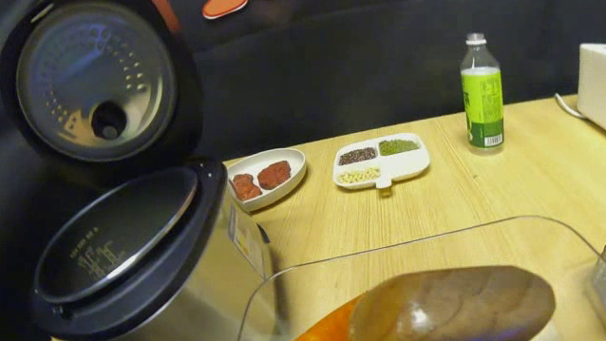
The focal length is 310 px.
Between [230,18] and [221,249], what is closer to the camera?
[221,249]

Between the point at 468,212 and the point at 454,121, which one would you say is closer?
the point at 468,212

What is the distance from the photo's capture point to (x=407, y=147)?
520 millimetres

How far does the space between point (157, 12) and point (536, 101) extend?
77.4 cm

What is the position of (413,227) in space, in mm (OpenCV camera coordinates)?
(132, 81, 347)

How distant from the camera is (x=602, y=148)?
309mm

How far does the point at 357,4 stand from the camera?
1.872 ft

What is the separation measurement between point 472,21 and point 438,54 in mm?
126

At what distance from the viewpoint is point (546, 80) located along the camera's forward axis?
21.55 inches

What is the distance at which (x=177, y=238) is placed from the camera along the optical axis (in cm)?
19.1

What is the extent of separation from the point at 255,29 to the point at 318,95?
0.241 m

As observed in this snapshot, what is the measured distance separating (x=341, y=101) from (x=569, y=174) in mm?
529

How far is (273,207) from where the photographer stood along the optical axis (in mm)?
518

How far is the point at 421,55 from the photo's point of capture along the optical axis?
605 mm

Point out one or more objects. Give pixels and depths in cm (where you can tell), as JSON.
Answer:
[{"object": "rice cooker", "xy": [143, 273], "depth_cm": 16.3}, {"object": "clear tub", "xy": [438, 244]}, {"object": "wooden spoon", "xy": [451, 318]}, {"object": "table", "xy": [552, 168], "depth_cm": 33.1}]

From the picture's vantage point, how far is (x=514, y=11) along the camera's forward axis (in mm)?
483

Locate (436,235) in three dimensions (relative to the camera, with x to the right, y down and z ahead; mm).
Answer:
(150, 87, 318)

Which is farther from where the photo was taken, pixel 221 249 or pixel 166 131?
pixel 166 131
